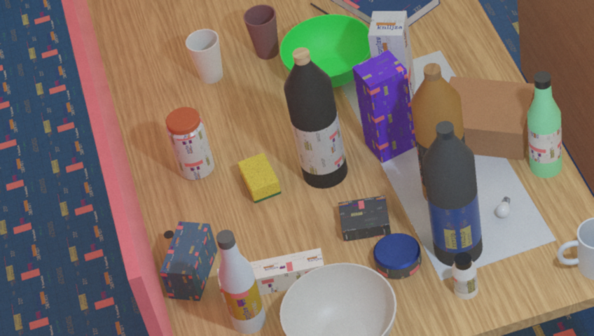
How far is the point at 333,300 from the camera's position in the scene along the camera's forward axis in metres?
2.50

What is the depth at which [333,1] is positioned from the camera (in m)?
3.09

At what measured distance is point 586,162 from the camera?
11.612 feet

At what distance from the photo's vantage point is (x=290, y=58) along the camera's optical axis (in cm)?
292.9

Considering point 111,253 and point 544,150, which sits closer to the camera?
point 544,150

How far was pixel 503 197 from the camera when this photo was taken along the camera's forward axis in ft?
8.62

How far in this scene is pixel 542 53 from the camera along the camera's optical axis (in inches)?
143.30

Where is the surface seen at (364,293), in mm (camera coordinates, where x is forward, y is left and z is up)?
(2484, -118, -220)

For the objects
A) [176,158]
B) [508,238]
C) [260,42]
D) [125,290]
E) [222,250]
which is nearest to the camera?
[222,250]

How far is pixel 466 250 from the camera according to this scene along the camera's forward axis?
2.50m

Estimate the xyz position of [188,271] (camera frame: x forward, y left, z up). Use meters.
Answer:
(2.522, 0.193, -0.184)

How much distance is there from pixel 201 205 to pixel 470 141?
529mm

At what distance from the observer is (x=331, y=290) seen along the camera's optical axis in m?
2.50

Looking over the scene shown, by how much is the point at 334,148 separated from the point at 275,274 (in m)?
0.28

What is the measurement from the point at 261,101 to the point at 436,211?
600 millimetres

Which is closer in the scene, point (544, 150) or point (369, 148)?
point (544, 150)

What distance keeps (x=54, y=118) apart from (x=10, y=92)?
200 millimetres
